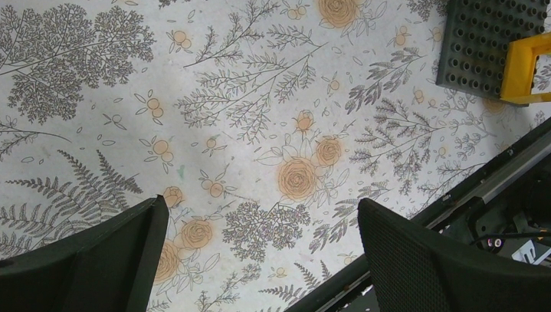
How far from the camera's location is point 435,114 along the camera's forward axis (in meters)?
0.363

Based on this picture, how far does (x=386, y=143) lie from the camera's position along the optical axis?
34.6 cm

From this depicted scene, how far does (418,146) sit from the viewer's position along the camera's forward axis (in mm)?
359

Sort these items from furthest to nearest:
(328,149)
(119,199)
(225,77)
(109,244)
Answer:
(328,149) → (225,77) → (119,199) → (109,244)

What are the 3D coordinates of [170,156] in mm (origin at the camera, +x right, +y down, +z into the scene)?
(-90, 0, 280)

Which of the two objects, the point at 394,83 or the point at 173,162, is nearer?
the point at 173,162

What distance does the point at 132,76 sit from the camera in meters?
0.267

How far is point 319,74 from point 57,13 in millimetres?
224

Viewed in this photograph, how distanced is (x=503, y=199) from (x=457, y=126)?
0.345 ft

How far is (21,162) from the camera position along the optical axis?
24.6 centimetres

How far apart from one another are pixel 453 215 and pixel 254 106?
266mm

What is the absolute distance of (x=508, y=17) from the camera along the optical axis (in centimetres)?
37.2

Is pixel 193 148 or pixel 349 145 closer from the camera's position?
pixel 193 148

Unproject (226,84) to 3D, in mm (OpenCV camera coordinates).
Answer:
(-44, -63, 292)

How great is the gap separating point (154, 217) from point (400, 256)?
9.1cm

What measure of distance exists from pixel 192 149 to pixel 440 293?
238 millimetres

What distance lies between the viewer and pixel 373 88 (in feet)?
1.108

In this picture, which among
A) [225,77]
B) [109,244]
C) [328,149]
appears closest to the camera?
[109,244]

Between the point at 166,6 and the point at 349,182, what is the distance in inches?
9.15

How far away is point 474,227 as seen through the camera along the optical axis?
0.378 m

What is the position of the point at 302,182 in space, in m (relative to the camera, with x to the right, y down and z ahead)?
(0.026, 0.025, 0.320)

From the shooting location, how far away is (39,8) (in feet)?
0.801
